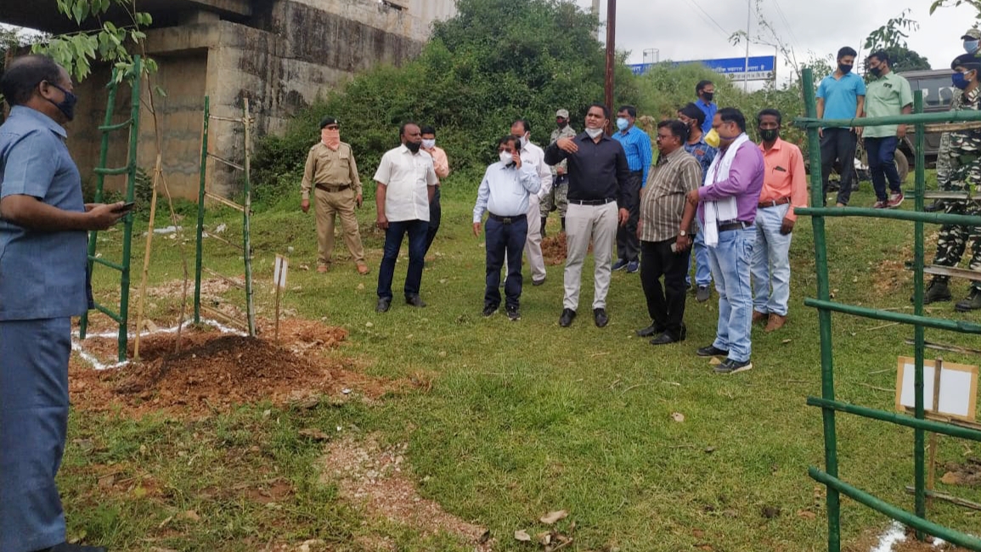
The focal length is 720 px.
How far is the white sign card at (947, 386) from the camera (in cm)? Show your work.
Edge pixels: (896, 383), (976, 394)
True span: about 31.7 cm
Apparent span = sqrt((976 - 896)^2 + (394 - 383)^2) = 81 px
Depth = focal length * true span / apparent span = 720 * 31.7 / 81 = 281.8 cm
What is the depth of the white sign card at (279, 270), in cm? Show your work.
Edge pixels: (282, 256), (278, 288)
True span: about 22.8 cm
Apparent span = sqrt((282 - 278)^2 + (288 - 256)^2) = 32 px
Depth = focal length * true span / apparent span = 720 * 22.8 / 32 = 513.0 cm
